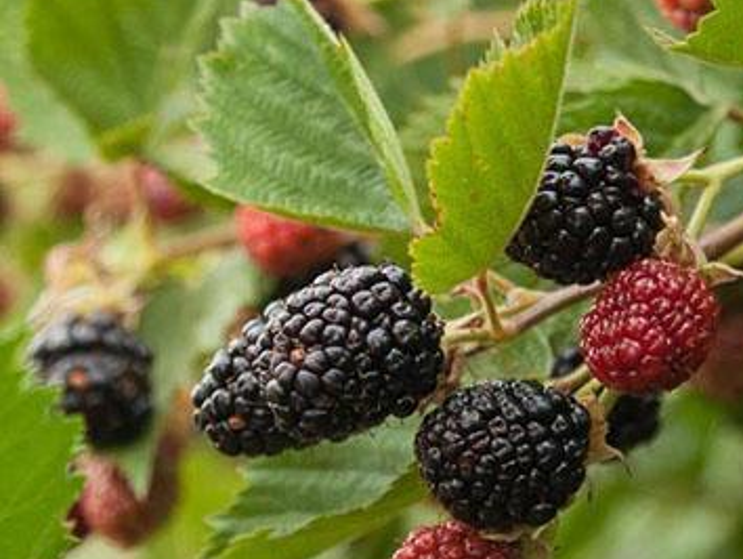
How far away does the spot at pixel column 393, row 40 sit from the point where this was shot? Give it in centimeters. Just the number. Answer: 48.2
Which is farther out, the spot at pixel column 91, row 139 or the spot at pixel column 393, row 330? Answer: spot at pixel column 91, row 139
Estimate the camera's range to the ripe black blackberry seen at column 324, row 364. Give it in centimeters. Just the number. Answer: 33.5
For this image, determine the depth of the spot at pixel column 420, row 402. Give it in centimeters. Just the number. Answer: 34.3
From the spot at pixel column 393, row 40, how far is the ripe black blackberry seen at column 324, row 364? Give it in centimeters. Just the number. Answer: 15.3
